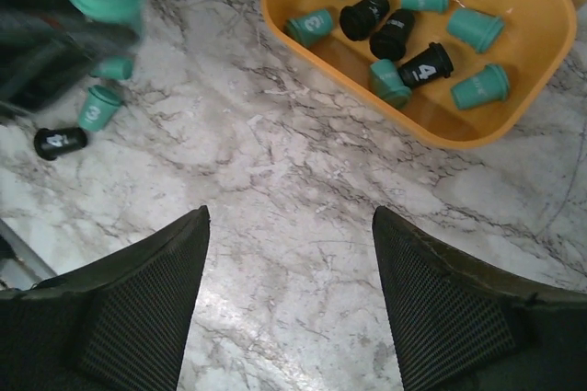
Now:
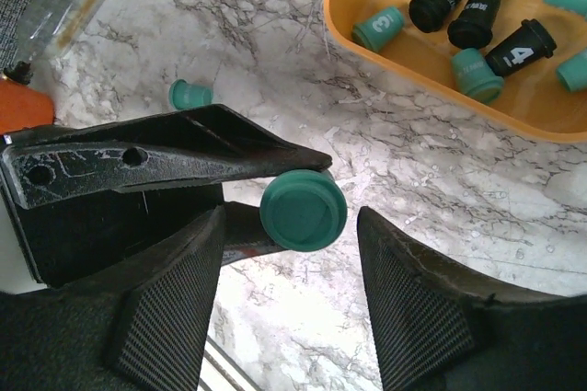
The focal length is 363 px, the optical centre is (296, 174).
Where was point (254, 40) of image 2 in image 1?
[185, 18]
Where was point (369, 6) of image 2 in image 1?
[303, 5]
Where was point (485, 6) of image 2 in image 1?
[402, 25]
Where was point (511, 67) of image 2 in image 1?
[417, 81]
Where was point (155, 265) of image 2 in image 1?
on the gripper
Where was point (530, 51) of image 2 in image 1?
[433, 70]
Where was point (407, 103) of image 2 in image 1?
[327, 101]
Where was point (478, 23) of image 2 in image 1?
[396, 38]
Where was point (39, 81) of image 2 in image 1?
out of view
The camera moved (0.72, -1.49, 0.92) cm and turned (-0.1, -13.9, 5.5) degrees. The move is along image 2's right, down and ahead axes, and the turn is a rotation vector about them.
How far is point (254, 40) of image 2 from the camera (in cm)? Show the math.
Same point in image 1: (185, 18)
Lens distortion: small
Corrected for the turn = (185, 18) rotated by (0.1, 13.9, -5.5) degrees = (263, 31)
Shift in x = 263 - 254 = 9 px, too small to triangulate
Depth ≈ 41.3 cm
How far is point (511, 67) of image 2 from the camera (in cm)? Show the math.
Same point in image 1: (417, 81)
Lens distortion: small
Corrected for the turn = (417, 81) rotated by (0.1, 13.9, -5.5) degrees = (514, 52)
Shift in y = 52 - 67 = -15 px
Pixels from centre = 52 - 174 = -122 px
Depth = (focal length · move down - pixels from centre · move ahead) / shift = (363 · (-1.49) - (-122) · 0.92) / (-15) = (-540.87 - (-112.24)) / (-15) = -428.63 / (-15) = 28.6 cm
